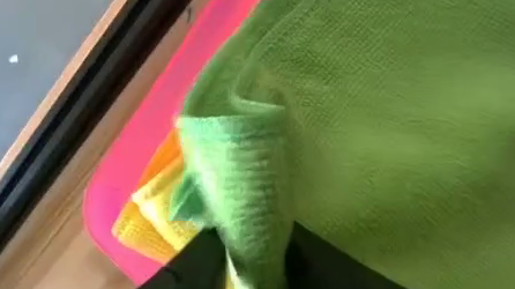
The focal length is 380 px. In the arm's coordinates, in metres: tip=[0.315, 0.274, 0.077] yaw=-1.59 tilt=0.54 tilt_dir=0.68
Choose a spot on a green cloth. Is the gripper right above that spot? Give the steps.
Green cloth: pixel (383, 123)
Spot straight below the gripper: (258, 238)
Error right in the picture ≈ 0.036 m
Error up in the picture ≈ 0.038 m
Picture right, in the arm's axes = (cos(yaw), sin(yaw)) = (cos(-1.59), sin(-1.59)) = (-0.019, -1.000)
Picture up, in the arm's axes = (-sin(yaw), cos(yaw)) = (1.000, -0.019)
Move = error right × picture right + error up × picture up = 0.036 × (-0.019, -1.000) + 0.038 × (1.000, -0.019) = (0.037, -0.037) m
New position = tip + move = (0.315, 0.274) + (0.037, -0.037) = (0.352, 0.237) m
Length of the move = √(0.037² + (-0.037)²) = 0.052 m
Lined up (within 0.02 m)? 0.052 ≥ 0.02, so no
